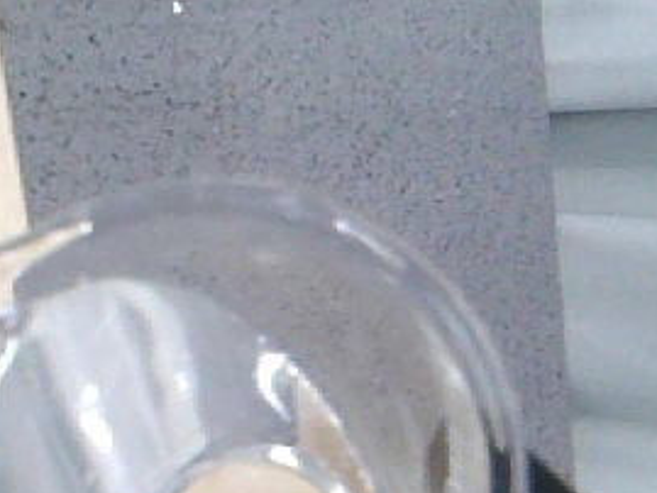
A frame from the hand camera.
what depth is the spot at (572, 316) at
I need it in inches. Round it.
23 in
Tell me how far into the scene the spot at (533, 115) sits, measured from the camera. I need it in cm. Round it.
56 cm
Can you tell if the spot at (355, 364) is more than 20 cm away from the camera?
no
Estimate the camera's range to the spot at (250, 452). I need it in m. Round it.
0.12 m
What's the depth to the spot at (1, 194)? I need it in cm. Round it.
32 cm
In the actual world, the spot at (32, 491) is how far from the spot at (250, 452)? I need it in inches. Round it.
1 in
